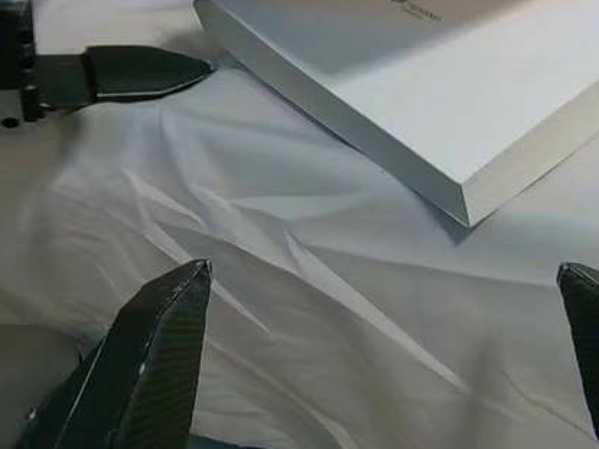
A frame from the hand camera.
Prompt: How far is the point at (220, 240) from where the picture was taken in inches? Return JSON.
Response: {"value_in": 8.2}

Prompt: Does the camera see the point at (186, 376) from a shorter distance than the point at (165, 224)? Return JSON.
Response: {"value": true}

Prompt: Is the point at (116, 176) at a shallower depth than the point at (461, 324)? Return JSON.
Response: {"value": false}

Prompt: Is the point at (345, 446) out past 6.2 in from the camera? Return JSON.
Response: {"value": true}

Prompt: Where along the depth axis is the point at (121, 315), counting from the camera in inches? Return JSON.
Response: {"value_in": 3.4}

Prompt: Q: distance between the point at (461, 324) and the point at (186, 376) in inches? Return JSON.
Response: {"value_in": 4.0}

Prompt: How far is the point at (345, 446) away from the point at (121, 315) in inches? Return JSON.
Response: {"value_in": 8.0}

